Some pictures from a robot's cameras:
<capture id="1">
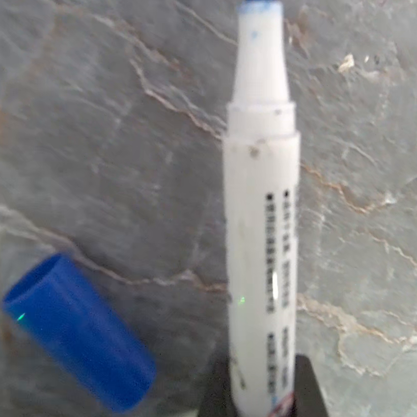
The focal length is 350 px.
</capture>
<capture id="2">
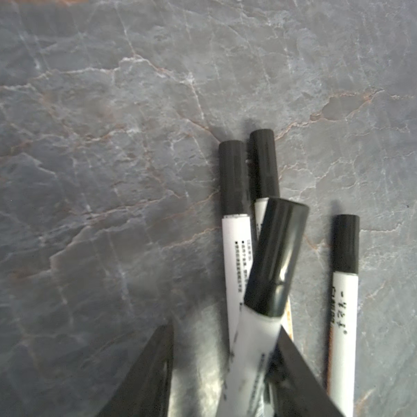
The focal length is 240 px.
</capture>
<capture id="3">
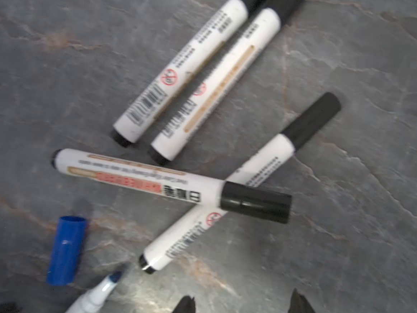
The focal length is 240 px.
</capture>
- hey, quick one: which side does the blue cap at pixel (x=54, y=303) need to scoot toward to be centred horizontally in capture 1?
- Right
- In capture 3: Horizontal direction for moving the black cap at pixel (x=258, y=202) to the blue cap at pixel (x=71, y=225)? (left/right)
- Left
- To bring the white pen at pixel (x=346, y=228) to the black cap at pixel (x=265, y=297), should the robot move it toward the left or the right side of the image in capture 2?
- Left
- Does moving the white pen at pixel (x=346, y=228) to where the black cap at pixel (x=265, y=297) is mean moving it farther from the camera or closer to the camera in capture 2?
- Closer
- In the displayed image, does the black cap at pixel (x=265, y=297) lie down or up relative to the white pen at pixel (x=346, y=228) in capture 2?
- Down
